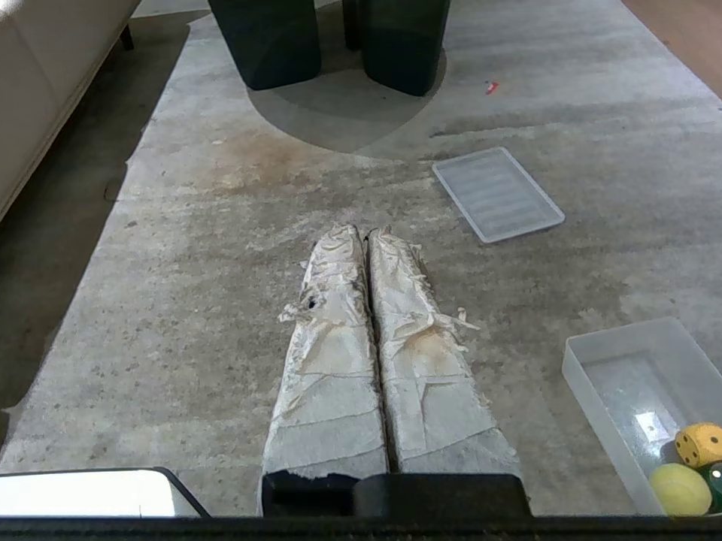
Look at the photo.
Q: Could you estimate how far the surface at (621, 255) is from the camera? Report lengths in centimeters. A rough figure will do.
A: 97 cm
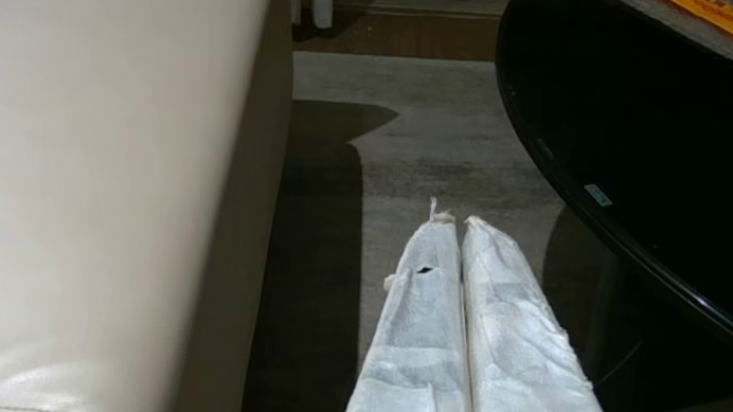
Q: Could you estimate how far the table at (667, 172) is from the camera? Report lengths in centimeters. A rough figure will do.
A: 55 cm
